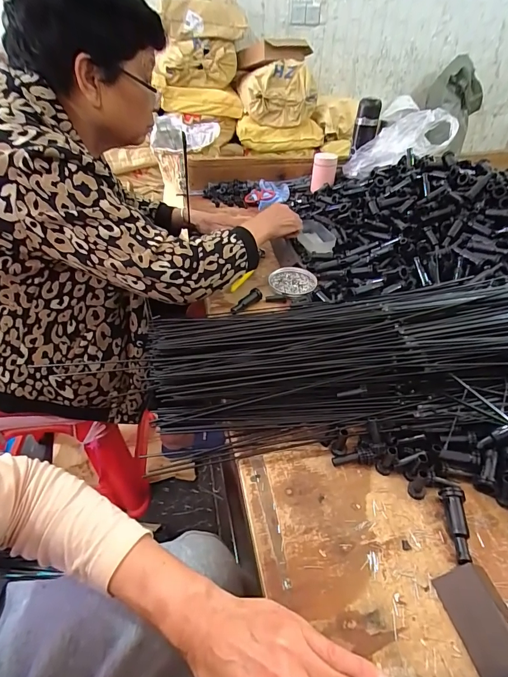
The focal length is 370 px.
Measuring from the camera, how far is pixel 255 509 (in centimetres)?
38.4

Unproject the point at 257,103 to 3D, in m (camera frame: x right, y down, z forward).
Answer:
(0.018, -1.161, 1.811)

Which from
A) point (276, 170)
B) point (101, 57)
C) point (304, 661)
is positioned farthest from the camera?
point (276, 170)

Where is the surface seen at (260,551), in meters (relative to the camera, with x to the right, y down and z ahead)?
(0.007, 0.203, 0.350)

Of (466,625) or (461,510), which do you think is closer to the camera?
(466,625)

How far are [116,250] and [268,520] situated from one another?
41.7 cm

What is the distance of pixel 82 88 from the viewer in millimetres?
551

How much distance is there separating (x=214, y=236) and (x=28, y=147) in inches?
10.93

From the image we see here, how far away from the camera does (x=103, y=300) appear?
26.36 inches

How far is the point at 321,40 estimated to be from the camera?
6.710ft

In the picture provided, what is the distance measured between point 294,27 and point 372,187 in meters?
1.829

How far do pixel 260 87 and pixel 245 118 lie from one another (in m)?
0.221

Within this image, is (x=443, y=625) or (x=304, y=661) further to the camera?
(x=443, y=625)

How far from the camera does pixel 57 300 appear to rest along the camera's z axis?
0.654 meters

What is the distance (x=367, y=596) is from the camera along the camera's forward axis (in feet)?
1.066

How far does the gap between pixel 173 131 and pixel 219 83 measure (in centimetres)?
34.1

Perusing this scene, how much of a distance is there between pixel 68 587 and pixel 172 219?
2.414ft

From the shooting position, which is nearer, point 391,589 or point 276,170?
point 391,589

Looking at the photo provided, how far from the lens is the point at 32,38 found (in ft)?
1.677

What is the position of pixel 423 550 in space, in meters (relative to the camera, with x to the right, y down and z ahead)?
(0.164, 0.205, 0.355)

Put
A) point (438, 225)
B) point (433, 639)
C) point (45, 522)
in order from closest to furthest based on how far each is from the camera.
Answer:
point (433, 639)
point (45, 522)
point (438, 225)

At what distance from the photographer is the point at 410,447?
16.63 inches

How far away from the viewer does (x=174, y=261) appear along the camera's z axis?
1.816 ft
